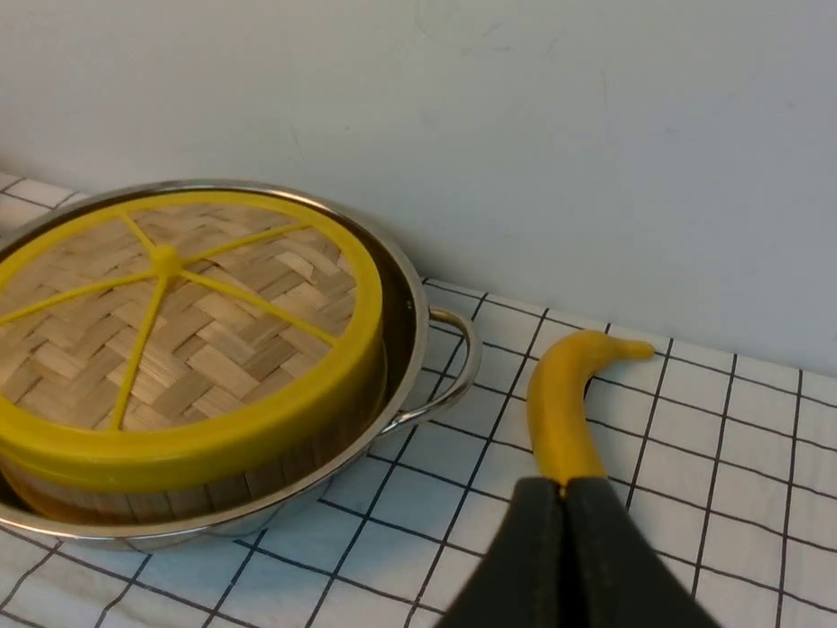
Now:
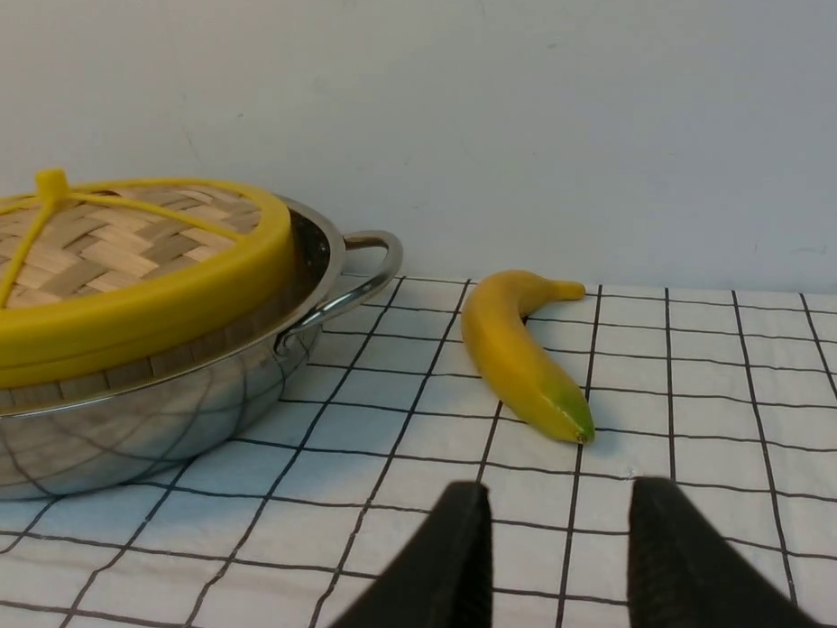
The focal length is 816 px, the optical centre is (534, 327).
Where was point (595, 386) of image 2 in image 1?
[640, 485]
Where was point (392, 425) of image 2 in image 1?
[449, 502]
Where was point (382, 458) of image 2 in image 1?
[435, 545]
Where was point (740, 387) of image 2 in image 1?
[776, 512]
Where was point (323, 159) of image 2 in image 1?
[421, 181]
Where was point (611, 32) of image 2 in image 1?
[731, 129]
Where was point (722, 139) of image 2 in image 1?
[824, 244]
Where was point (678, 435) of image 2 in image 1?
[705, 566]
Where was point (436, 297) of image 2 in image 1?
[510, 330]
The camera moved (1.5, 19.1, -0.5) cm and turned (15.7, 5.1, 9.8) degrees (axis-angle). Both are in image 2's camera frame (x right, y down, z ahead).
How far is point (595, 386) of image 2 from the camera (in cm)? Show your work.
Same point in image 1: (640, 485)
Lens distortion: small
Without the rotation = (640, 485) rotated by (-15.7, -5.1, -9.8) degrees = (621, 716)
Shift in y = 716 - 386 = 330 px
Pixels from centre = 716 - 327 = 389 px
Depth = (focal length * move down - pixels from centre * move ahead) / shift = (816 * 19.1 - 389 * (-0.5)) / 330 = (15585.6 - (-194.5)) / 330 = 15780.1 / 330 = 47.8 cm
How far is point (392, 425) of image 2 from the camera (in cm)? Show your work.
Same point in image 1: (449, 502)
Lens distortion: small
Without the rotation = (449, 502) rotated by (-15.7, -5.1, -9.8) degrees = (417, 781)
Shift in y = 781 - 425 = 356 px
Pixels from centre = 781 - 327 = 454 px
Depth = (focal length * move down - pixels from centre * move ahead) / shift = (816 * 19.1 - 454 * (-0.5)) / 356 = (15585.6 - (-227)) / 356 = 15812.6 / 356 = 44.4 cm
